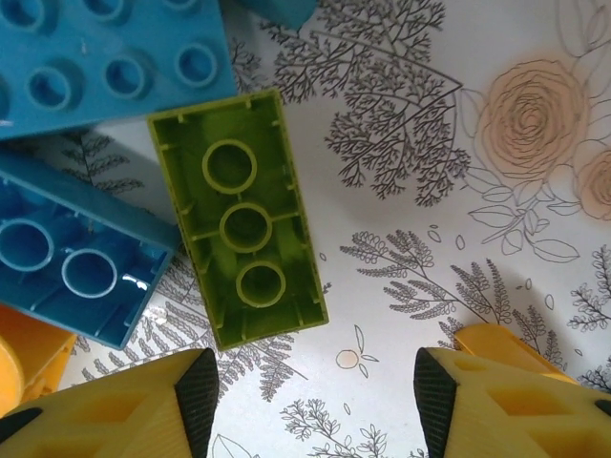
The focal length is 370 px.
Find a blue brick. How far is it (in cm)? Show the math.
Location: (76, 258)
Opposite edges: (32, 316), (94, 187)
Span in the image = √((94 - 32)² + (316 - 187)²) = 143 px
Actual span ≈ 3.7 cm
Distance from the camera = focal length · actual span / span in the image = 370 · 3.7 / 143 = 9.6 cm
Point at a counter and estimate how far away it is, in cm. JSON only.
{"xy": [430, 286], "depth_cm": 13.3}
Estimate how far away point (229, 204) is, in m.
0.099
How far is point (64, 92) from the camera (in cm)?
8.4
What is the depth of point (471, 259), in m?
0.133
